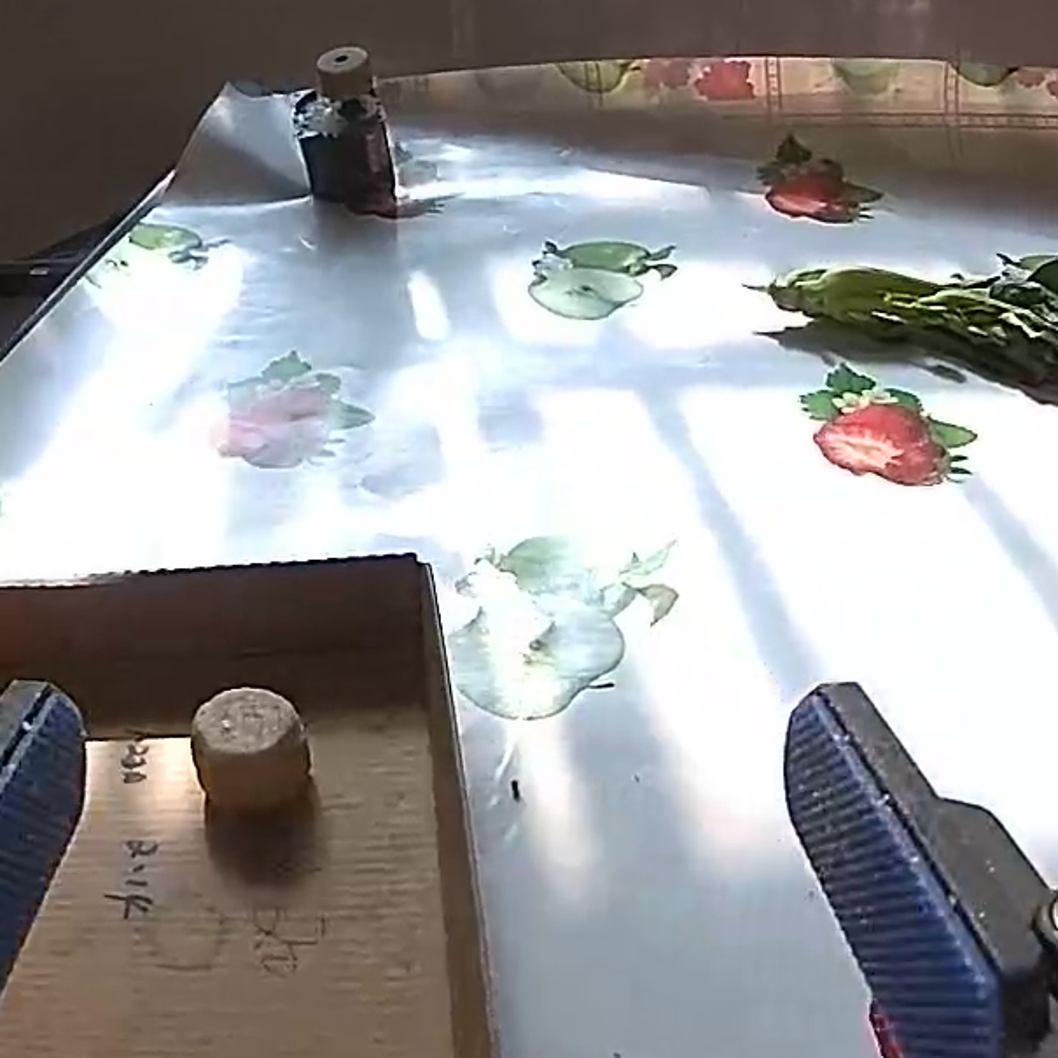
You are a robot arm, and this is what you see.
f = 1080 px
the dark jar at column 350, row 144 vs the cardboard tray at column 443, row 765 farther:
The dark jar.
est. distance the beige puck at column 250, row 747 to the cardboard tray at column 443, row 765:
0.056 m.
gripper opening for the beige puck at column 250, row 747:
0.033 m.
